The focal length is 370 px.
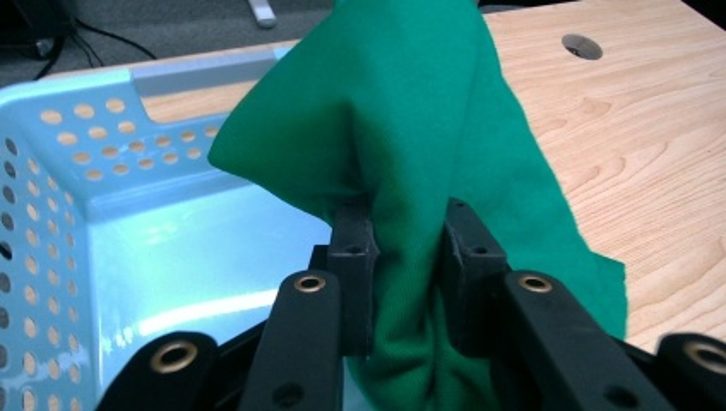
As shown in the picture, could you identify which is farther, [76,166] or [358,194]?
[76,166]

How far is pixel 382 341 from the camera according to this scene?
8.6 cm

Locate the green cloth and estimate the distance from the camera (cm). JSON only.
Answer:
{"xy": [403, 129], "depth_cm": 9.1}

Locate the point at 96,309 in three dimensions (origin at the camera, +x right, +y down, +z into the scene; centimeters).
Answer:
(-15.1, 5.9, 20.9)

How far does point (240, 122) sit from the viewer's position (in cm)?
12.0

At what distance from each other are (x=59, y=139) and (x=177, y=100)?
11.1cm

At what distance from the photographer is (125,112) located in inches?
8.24

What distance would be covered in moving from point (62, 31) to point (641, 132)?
1.449 meters

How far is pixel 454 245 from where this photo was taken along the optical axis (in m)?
0.083

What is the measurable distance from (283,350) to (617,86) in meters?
0.475

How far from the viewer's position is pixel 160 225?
9.58 inches

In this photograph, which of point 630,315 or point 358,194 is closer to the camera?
point 358,194

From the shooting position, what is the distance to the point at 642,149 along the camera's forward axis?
1.148 feet

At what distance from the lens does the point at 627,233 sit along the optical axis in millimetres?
293

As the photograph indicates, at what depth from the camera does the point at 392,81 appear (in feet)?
0.307

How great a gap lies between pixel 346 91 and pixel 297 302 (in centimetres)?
5.5

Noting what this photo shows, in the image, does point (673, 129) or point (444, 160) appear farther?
point (673, 129)

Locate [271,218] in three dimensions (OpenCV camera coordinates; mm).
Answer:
(-63, 9, 259)
